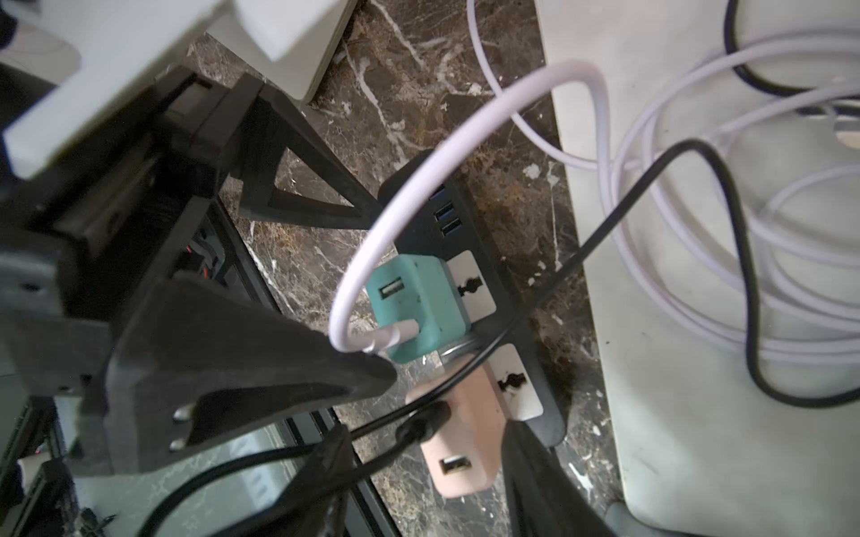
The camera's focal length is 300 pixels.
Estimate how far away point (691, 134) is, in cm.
13.4
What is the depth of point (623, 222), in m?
0.14
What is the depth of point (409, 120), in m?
0.21
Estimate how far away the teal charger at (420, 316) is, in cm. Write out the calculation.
Actual span ~ 3.9 cm
Edges: (398, 255), (433, 350)
Apparent span = sqrt((433 - 398)**2 + (350 - 255)**2) = 101 px
Depth = focal length * actual span / apparent span = 300 * 3.9 / 101 = 11.6 cm
